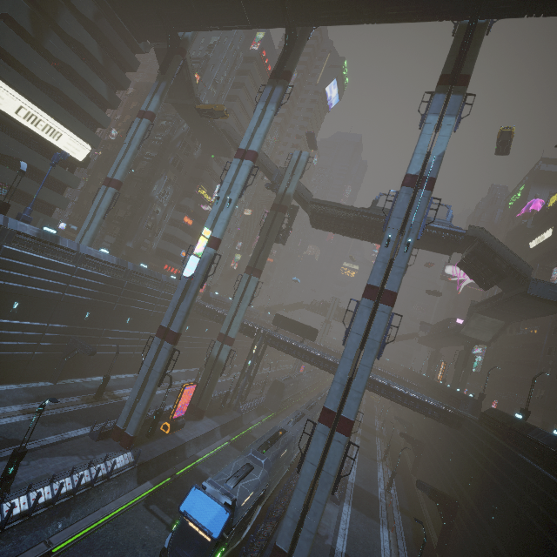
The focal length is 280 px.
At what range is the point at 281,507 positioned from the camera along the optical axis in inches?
880

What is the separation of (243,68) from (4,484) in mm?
66971

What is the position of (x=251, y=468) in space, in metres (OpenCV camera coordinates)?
(-1.87, 12.95, 18.97)

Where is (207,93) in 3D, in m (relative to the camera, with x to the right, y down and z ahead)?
(-12.50, -32.60, 49.09)

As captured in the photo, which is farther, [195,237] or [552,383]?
[195,237]

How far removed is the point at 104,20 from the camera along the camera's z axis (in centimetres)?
3297

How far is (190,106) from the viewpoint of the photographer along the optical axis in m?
40.7

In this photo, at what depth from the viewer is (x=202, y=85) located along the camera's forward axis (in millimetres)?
48844

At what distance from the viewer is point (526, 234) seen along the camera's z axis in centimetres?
6200

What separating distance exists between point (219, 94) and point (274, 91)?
33.7 m

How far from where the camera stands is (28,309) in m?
24.9

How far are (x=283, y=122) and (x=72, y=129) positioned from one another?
196 feet

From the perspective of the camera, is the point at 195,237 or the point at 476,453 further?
the point at 195,237

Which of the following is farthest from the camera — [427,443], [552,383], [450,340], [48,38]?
[450,340]

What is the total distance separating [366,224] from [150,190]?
3529 cm

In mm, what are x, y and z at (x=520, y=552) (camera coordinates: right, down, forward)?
(14591, 16477, 16766)

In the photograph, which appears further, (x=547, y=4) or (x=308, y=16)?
(x=308, y=16)

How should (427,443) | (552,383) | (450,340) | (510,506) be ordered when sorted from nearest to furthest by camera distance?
(510,506) → (552,383) → (427,443) → (450,340)

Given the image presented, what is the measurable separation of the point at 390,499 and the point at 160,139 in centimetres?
6053

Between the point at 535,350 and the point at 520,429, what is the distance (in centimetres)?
3186

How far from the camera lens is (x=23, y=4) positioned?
26.9 metres

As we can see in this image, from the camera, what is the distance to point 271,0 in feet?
83.8

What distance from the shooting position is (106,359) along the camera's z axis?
34.0 meters
